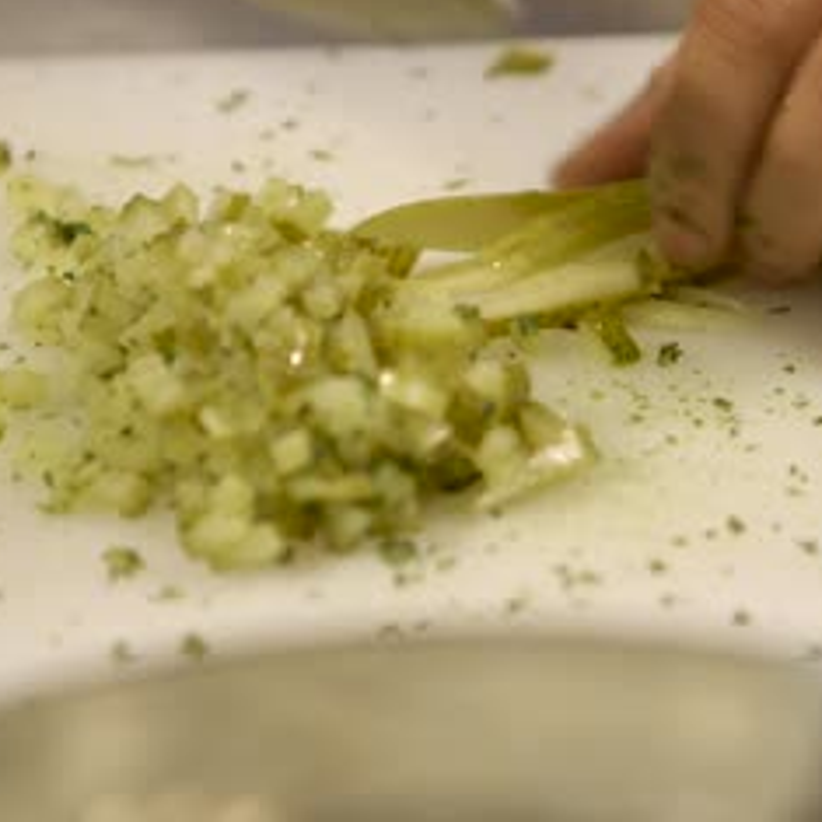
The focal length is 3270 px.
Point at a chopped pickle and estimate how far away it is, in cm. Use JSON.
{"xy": [253, 376], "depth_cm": 54.8}
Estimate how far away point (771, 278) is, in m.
0.611
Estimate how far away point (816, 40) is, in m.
0.584
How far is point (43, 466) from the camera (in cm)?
56.1
